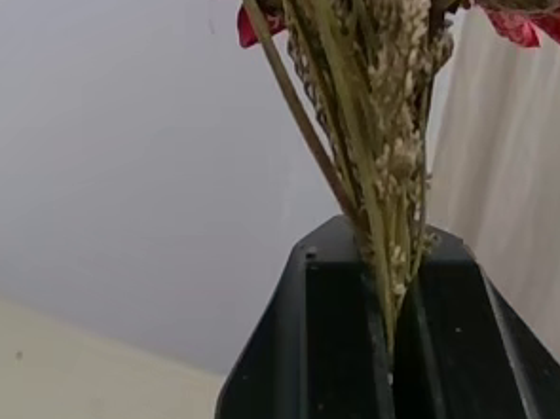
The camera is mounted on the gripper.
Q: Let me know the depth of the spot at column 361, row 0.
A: It's about 3.0 in away.
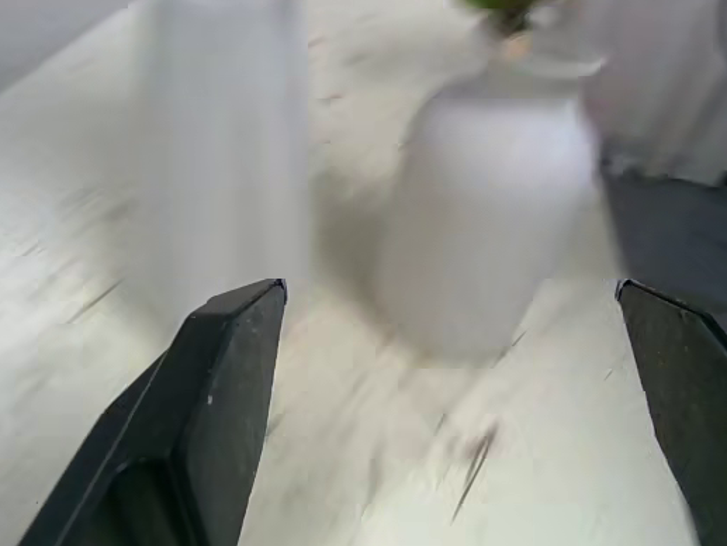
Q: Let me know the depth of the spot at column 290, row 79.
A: It's about 7.2 in away.
